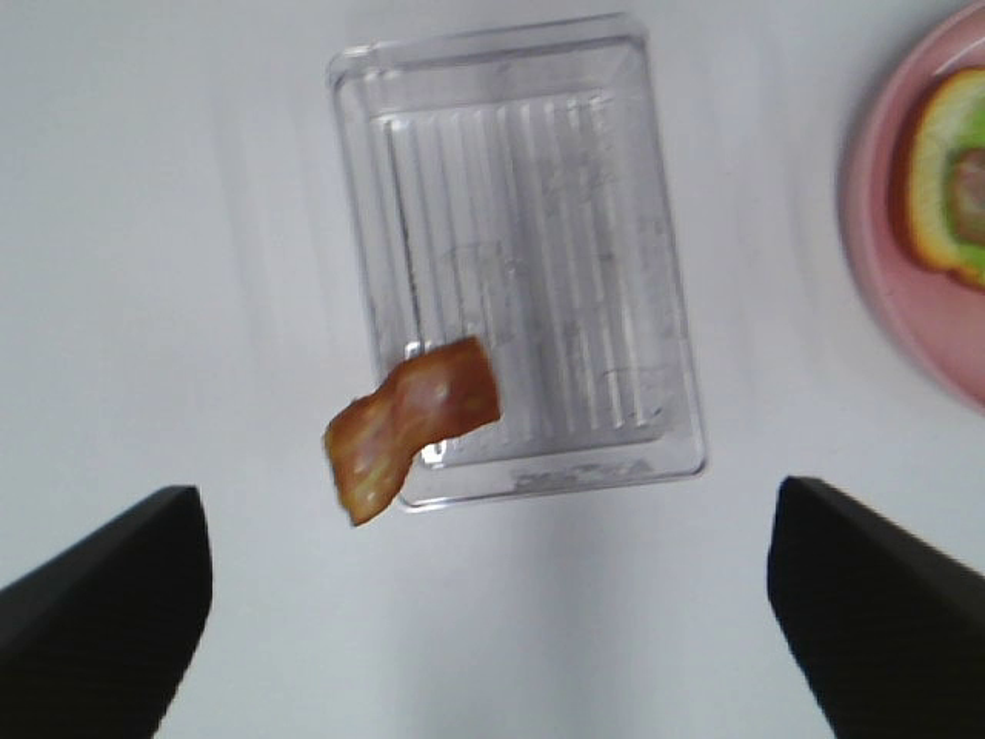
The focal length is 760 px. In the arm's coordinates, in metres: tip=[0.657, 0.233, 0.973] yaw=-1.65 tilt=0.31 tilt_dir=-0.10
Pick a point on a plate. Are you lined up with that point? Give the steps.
Plate: pixel (934, 316)
Going straight down, the gripper lands at: (476, 376)
Gap right in the image ≈ 0.211 m
Gap up in the image ≈ 0.031 m
Image right, in the arm's axes = (cos(yaw), sin(yaw)) = (cos(-1.65), sin(-1.65)) = (-0.079, -0.997)
Image up, in the arm's axes = (-sin(yaw), cos(yaw)) = (0.997, -0.079)
Move = gap right · image right + gap up · image up = 0.211 · (-0.079, -0.997) + 0.031 · (0.997, -0.079) = (0.014, -0.213) m
Goal = tip + move = (0.657, 0.233) + (0.014, -0.213) = (0.671, 0.020) m
Length of the move = √(0.014² + (-0.213)²) = 0.213 m
Lined up (within 0.02 m)? 0.213 ≥ 0.02, so no
